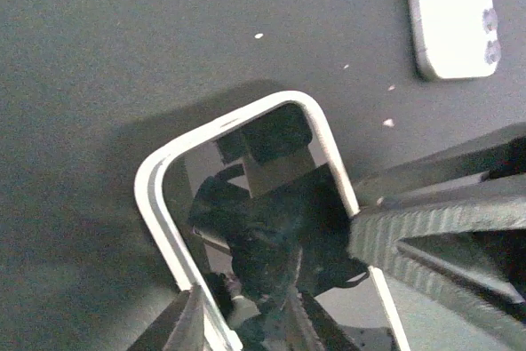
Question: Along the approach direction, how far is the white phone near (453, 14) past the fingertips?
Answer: 139 mm

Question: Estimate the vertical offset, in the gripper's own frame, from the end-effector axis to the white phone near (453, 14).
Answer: up 75 mm

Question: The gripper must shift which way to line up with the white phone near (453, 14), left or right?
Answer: right

